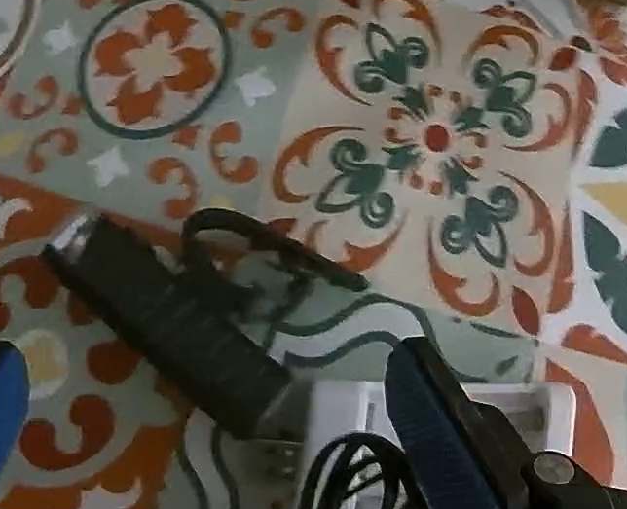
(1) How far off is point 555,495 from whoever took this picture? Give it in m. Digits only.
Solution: 0.074
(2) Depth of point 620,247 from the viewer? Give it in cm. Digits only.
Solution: 17.6
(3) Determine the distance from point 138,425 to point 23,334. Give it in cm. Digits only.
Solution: 4.4
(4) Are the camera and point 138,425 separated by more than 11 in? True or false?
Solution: False
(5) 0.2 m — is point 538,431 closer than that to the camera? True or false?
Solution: True
